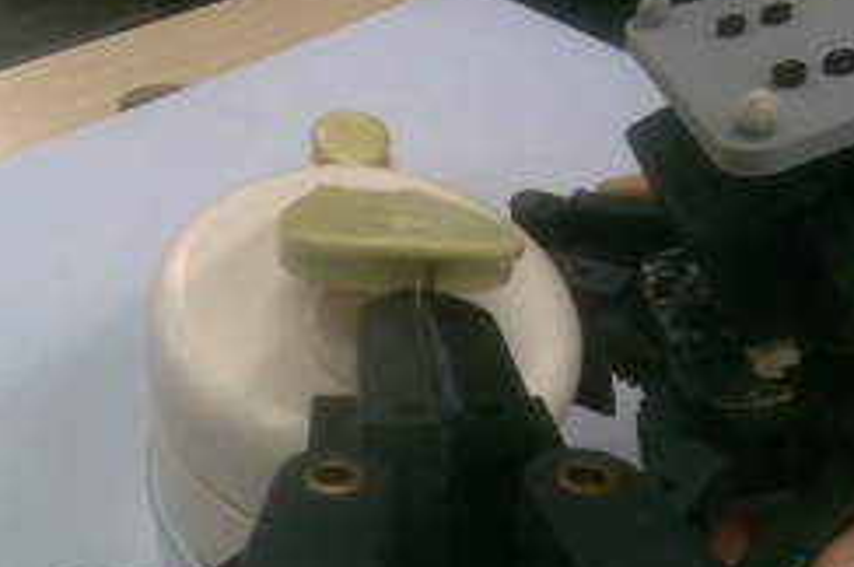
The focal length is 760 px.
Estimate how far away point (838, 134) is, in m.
0.099
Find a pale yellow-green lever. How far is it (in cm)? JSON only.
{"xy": [372, 239], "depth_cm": 9.7}
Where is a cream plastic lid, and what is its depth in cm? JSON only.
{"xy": [246, 327], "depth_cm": 10.9}
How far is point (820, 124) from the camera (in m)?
0.099
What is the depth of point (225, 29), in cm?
48.7
